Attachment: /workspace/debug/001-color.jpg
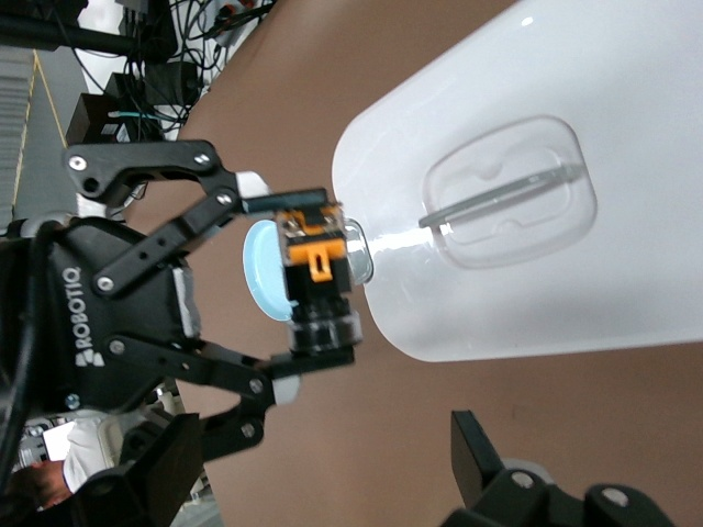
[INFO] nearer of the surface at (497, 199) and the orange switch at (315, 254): The orange switch at (315, 254)
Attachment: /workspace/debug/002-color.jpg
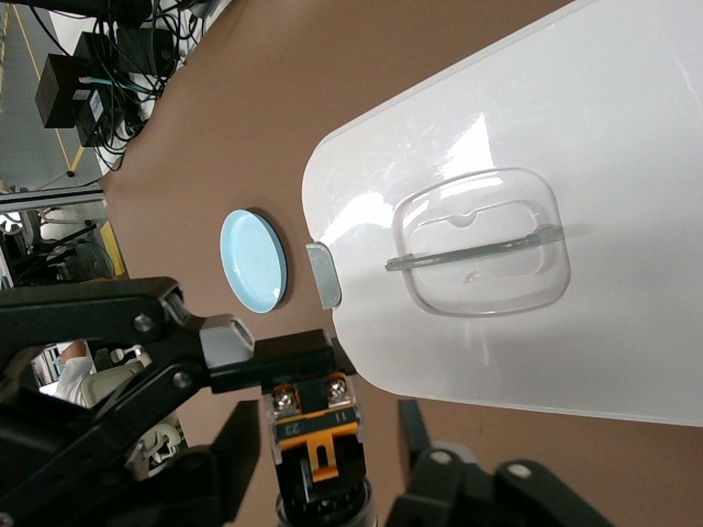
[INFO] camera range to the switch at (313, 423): 0.205m
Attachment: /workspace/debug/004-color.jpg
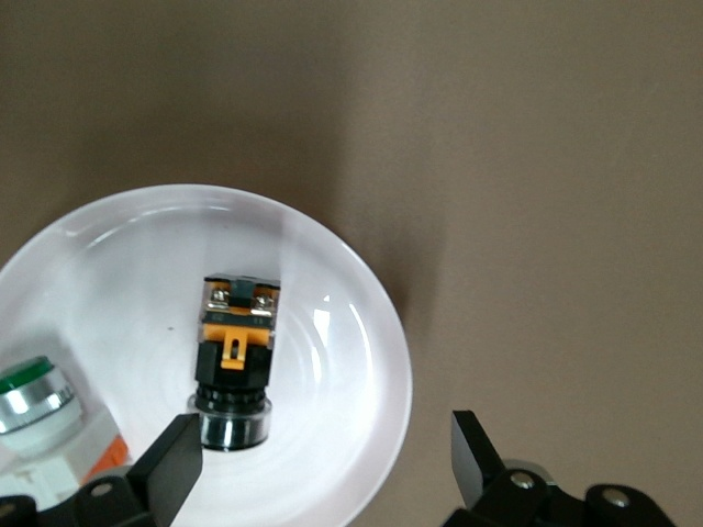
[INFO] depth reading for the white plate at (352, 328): 0.198m
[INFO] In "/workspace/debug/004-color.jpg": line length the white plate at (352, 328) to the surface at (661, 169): 0.172m
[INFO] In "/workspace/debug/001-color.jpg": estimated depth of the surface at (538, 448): 0.497m
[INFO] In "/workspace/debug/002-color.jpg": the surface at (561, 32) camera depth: 0.228m
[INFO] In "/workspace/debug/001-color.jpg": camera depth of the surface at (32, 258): 0.175m
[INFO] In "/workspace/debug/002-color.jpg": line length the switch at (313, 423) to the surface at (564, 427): 0.348m
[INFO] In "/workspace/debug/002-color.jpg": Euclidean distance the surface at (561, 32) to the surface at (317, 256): 0.257m
